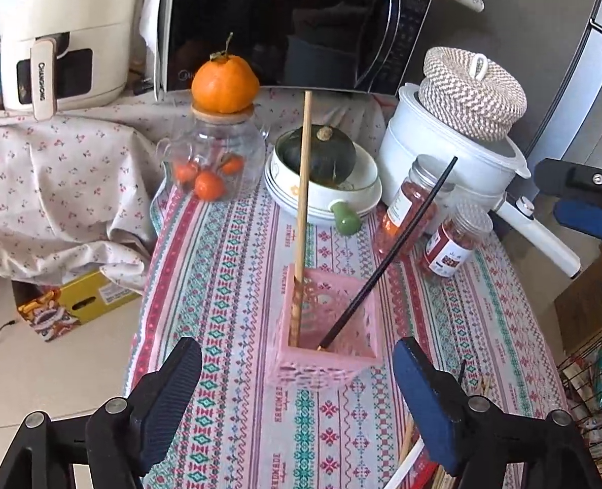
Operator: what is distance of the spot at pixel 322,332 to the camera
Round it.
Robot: 31 centimetres
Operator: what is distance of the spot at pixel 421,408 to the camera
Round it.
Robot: 8 centimetres
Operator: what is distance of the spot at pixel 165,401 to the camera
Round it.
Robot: 8 centimetres
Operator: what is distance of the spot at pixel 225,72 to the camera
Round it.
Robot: 31 centimetres
